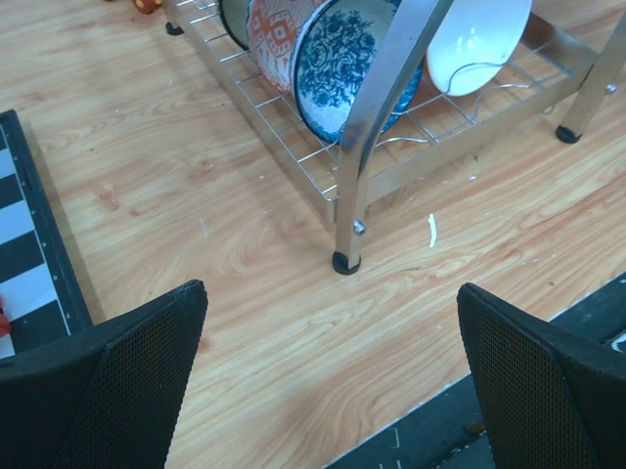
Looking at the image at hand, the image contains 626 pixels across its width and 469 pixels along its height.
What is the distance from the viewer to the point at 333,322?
1.034ft

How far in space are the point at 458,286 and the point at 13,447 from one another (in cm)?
30.6

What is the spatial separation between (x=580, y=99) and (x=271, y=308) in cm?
33.0

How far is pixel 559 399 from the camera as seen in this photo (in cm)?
8.0

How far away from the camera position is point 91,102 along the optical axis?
458 mm

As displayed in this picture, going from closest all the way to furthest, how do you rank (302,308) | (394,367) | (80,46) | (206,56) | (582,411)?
(582,411) < (394,367) < (302,308) < (206,56) < (80,46)

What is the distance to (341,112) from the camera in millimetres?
370

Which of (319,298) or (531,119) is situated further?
(531,119)

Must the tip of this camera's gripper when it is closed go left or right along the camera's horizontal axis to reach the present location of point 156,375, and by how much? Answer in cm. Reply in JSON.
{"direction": "left", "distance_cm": 4.7}

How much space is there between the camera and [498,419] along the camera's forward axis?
110 mm

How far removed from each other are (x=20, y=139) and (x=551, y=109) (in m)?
0.52

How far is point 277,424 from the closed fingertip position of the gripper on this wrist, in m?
0.17

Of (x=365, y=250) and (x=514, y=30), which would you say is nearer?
(x=365, y=250)

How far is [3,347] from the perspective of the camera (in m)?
0.30

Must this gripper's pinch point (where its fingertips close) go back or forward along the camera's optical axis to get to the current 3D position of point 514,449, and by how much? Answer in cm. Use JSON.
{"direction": "back", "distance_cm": 4.9}

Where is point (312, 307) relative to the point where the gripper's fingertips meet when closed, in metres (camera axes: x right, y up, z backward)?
(-0.006, -0.036, -0.174)

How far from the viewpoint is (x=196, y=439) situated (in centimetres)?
27.8

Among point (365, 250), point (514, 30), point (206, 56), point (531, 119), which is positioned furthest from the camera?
point (206, 56)

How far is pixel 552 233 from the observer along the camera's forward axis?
34.7 centimetres

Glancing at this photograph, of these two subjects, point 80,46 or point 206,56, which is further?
point 80,46

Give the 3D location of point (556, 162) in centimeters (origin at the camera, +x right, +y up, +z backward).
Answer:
(22.9, 6.8, -38.7)

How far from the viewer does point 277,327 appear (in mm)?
316

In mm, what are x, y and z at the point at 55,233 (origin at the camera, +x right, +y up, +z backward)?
(-205, 1, -343)

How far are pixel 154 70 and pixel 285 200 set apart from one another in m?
0.24

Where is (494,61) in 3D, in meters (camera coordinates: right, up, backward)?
(0.171, 0.164, -0.391)

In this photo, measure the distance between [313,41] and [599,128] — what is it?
0.30 metres

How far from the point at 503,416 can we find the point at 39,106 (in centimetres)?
52.2
